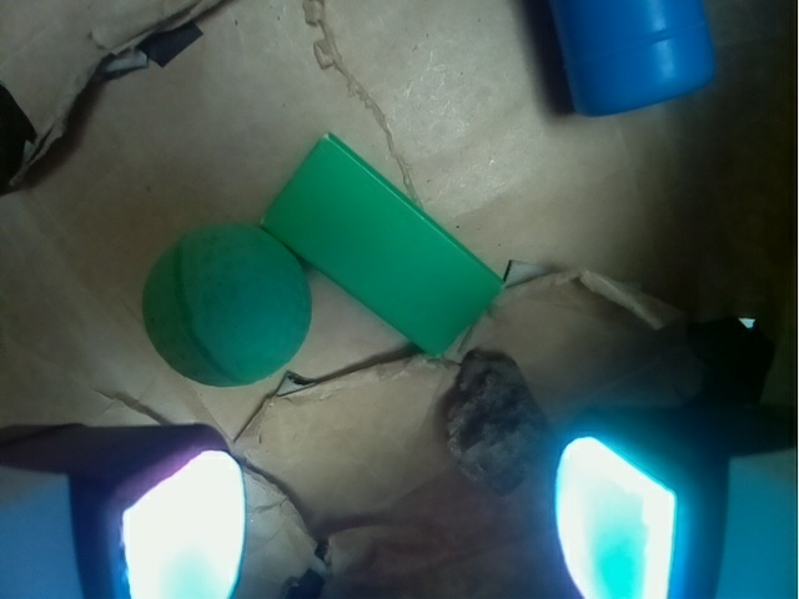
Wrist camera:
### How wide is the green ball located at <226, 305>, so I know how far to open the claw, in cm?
Somewhere near 3.8 cm.

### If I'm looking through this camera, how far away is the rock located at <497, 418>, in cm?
The camera is 12.1 cm from the rock located at <497, 418>.

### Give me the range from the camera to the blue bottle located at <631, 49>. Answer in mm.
The blue bottle located at <631, 49> sits about 84 mm away.

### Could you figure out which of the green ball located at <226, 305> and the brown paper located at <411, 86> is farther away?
The brown paper is the farther one.

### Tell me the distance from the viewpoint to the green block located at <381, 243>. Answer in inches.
4.2 in.

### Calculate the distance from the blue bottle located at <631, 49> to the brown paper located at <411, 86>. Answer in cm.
That's roughly 5.2 cm.

